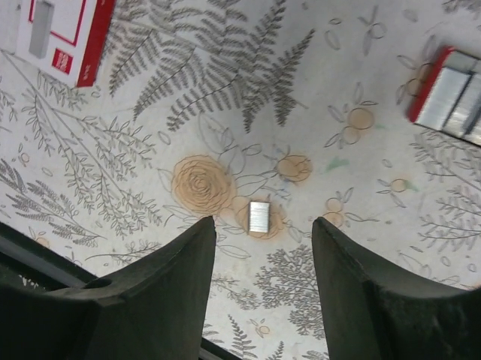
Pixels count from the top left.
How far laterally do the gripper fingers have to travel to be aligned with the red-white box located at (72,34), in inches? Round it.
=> 4 inches to the left.
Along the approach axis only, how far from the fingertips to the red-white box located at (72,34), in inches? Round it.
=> 3 inches.
